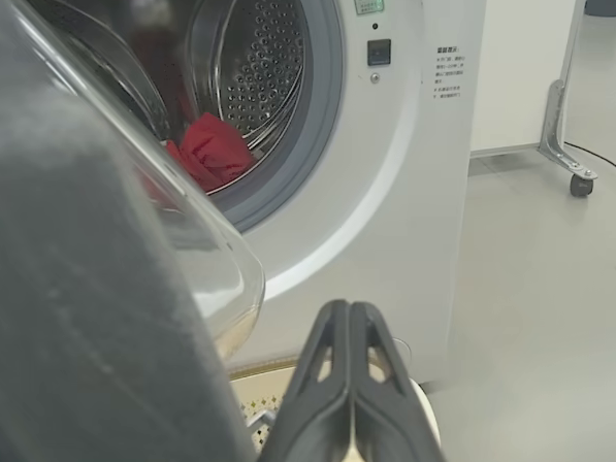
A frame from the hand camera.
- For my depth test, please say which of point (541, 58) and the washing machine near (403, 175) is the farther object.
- Point (541, 58) is deeper.
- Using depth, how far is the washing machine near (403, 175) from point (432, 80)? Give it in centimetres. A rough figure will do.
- Approximately 9 centimetres.
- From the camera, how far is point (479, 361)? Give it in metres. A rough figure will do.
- Approximately 0.71 metres.
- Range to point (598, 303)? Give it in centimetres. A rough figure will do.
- 80 centimetres from the camera.
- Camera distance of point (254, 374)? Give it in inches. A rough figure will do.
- 21 inches, roughly.
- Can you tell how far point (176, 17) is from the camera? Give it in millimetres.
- I'd estimate 665 millimetres.
